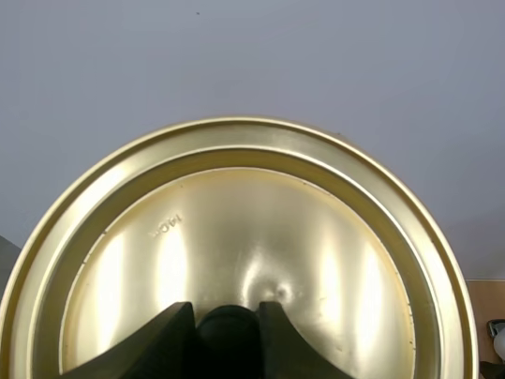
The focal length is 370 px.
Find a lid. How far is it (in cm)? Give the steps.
Location: (210, 213)
Opposite edges: (26, 246), (468, 296)
Size in the image = sqrt((468 - 26)^2 + (296 - 246)^2) = 445 px
Actual size: about 15.9 cm
Distance = focal length * actual size / size in the image = 370 * 15.9 / 445 = 13.2 cm
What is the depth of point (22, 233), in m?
0.472
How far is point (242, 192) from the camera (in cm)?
14.8
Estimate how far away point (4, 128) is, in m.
0.308
